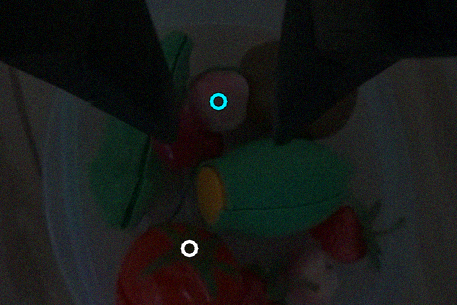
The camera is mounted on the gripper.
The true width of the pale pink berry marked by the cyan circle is 3 cm.
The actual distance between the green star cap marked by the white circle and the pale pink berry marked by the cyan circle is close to 7 cm.
